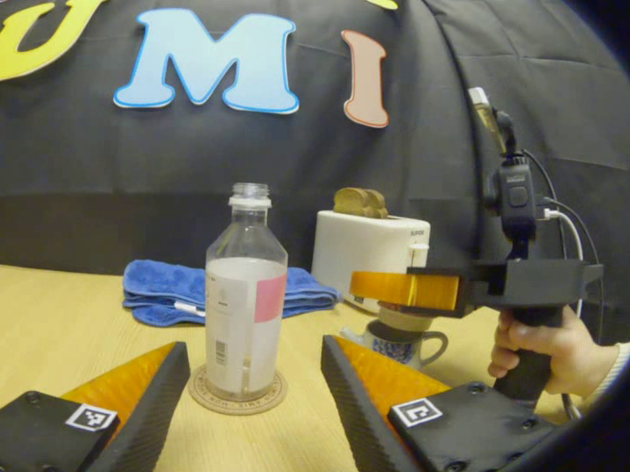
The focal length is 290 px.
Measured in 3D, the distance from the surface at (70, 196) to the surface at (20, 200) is 12.7 centimeters.
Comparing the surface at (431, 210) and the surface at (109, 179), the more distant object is the surface at (431, 210).
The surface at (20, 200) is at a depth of 30.1 centimeters.
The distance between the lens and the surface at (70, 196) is 34.5 centimeters.
